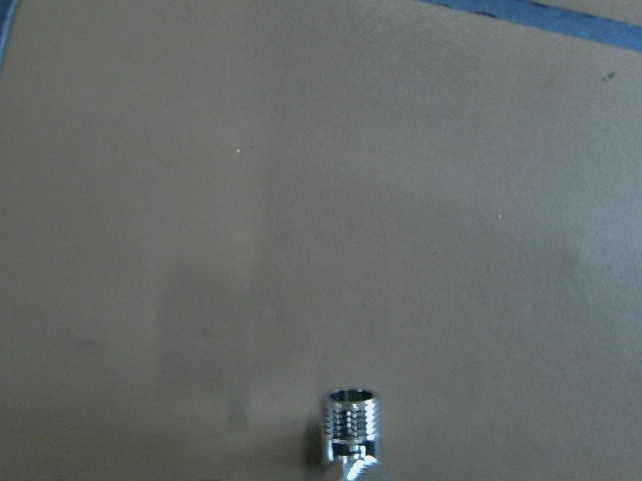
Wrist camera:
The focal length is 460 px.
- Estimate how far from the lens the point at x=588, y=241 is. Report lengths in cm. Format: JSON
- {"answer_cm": 18.1}
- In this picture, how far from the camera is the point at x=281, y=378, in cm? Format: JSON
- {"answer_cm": 18.3}
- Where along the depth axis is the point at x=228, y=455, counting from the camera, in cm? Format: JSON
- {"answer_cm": 18.3}
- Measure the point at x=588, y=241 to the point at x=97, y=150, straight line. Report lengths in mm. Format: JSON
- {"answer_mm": 198}
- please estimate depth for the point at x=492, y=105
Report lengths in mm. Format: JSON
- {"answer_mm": 183}
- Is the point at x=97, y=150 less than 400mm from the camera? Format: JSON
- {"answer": true}
